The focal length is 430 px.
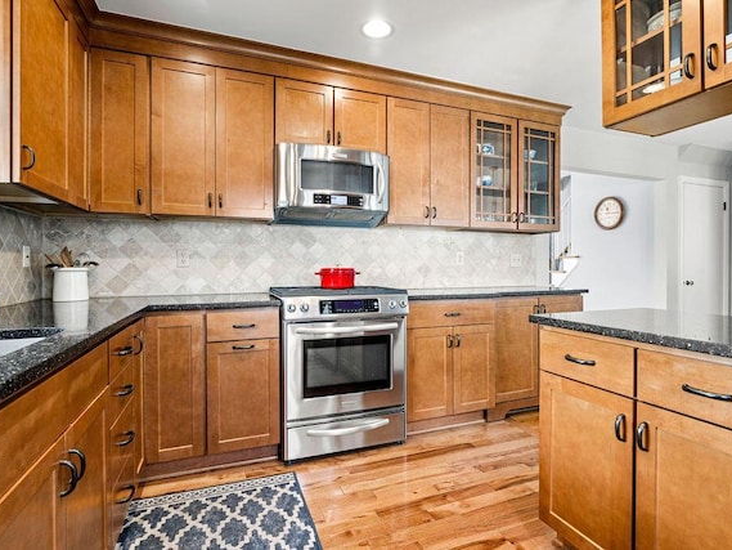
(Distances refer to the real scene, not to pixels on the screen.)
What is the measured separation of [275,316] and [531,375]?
2008mm

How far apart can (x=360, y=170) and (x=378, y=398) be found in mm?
1463

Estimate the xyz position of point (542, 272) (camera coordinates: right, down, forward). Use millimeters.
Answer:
(1647, -25, 4003)

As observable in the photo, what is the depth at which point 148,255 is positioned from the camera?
110 inches

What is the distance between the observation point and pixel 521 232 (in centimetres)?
370

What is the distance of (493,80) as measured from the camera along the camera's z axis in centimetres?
313

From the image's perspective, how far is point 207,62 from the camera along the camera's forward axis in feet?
8.50

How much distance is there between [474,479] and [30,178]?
236 centimetres

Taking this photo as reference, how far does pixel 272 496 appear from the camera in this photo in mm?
2107

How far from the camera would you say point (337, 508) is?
2013 mm

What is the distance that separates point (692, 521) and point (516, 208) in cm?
261

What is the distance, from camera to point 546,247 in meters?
4.02

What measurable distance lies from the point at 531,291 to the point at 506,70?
1.59 metres

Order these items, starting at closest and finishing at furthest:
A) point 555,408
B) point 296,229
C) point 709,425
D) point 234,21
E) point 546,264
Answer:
point 709,425, point 555,408, point 234,21, point 296,229, point 546,264

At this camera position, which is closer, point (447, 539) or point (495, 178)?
point (447, 539)

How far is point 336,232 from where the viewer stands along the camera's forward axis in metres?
3.22

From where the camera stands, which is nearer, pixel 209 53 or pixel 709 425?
pixel 709 425

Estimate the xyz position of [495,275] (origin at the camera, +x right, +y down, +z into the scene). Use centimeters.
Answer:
(116, 0, 382)

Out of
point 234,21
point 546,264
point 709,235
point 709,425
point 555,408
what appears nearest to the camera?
point 709,425

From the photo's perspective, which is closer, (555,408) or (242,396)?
(555,408)

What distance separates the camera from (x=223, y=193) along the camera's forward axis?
2.65 metres

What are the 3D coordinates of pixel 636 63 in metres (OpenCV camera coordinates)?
(1.03, -0.81, 1.63)

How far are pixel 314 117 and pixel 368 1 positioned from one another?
2.63 feet
